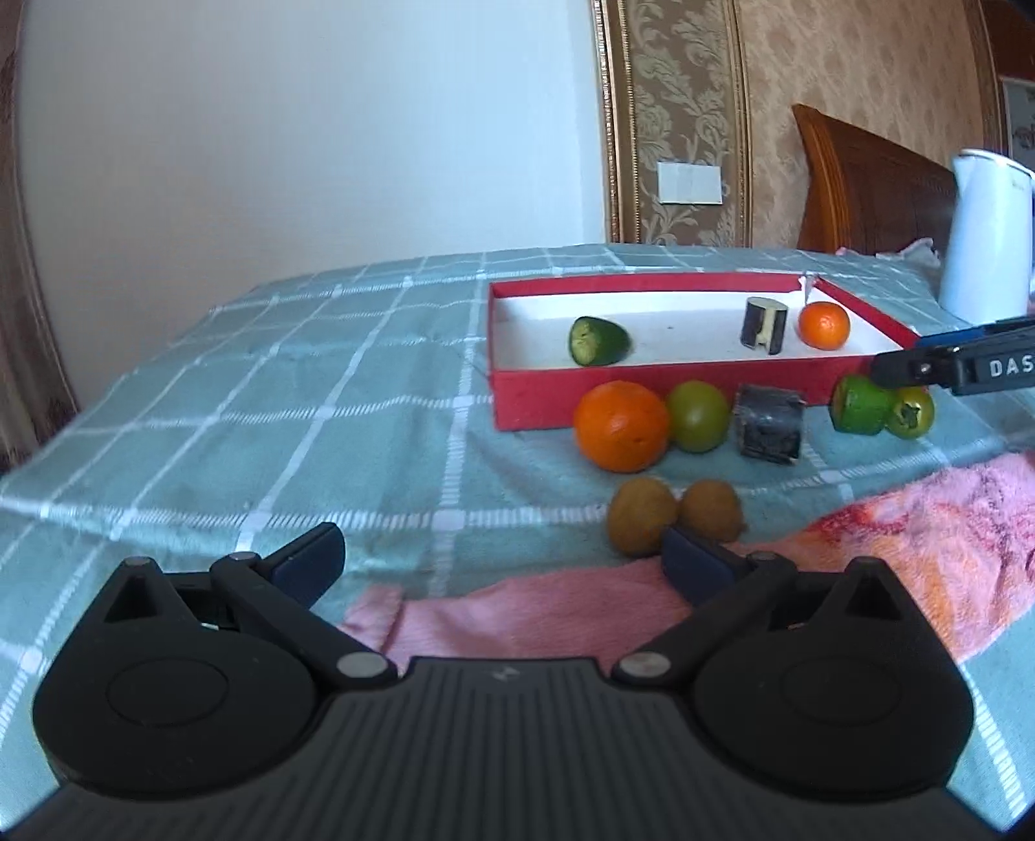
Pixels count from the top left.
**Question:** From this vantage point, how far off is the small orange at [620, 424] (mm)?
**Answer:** 196

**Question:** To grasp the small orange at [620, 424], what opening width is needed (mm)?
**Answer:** 42

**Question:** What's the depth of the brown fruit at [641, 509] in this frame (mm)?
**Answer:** 156

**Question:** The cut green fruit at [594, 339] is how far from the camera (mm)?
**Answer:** 289

